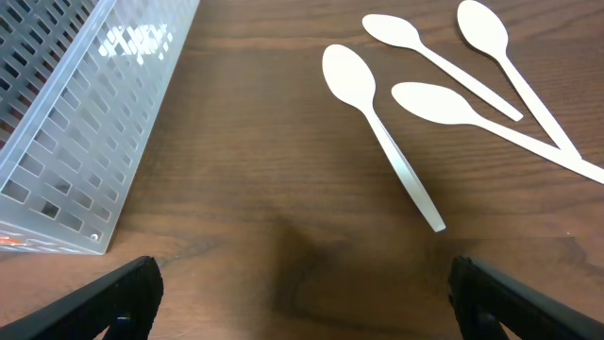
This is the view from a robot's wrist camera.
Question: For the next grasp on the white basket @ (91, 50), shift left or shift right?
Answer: Left.

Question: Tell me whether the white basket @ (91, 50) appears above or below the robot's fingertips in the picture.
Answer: Above.

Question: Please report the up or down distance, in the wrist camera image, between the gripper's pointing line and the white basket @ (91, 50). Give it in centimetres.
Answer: 6.0cm up.

